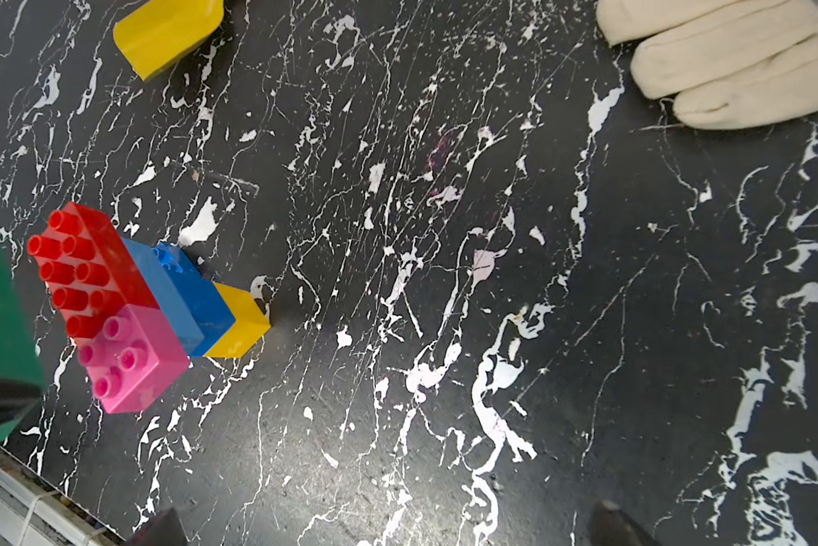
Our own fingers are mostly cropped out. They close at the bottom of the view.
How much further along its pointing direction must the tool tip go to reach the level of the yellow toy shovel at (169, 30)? Approx. 32.4 cm.
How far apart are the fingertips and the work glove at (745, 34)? 28.4 cm, roughly.
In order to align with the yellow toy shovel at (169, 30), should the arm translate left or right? Pretty sure it's left.
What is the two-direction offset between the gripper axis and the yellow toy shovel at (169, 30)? Move 18.3 cm left and 11.6 cm up.
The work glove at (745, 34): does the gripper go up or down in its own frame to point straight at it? Go up.
